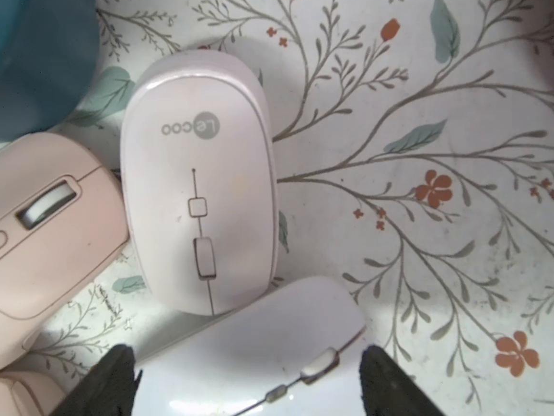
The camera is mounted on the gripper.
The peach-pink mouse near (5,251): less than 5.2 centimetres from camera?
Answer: Nope.
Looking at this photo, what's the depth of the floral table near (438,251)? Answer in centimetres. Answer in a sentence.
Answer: The floral table near (438,251) appears at a camera distance of 15.3 centimetres.
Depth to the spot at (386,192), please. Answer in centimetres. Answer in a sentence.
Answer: The spot at (386,192) sits 14.9 centimetres from the camera.
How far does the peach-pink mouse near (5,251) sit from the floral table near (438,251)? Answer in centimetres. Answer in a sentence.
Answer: The Euclidean distance from the floral table near (438,251) to the peach-pink mouse near (5,251) measures 17.2 centimetres.
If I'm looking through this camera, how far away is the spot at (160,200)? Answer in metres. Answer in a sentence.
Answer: From where the picture was taken, the spot at (160,200) is about 0.114 metres away.
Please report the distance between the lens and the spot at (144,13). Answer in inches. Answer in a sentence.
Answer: The spot at (144,13) sits 5.4 inches from the camera.
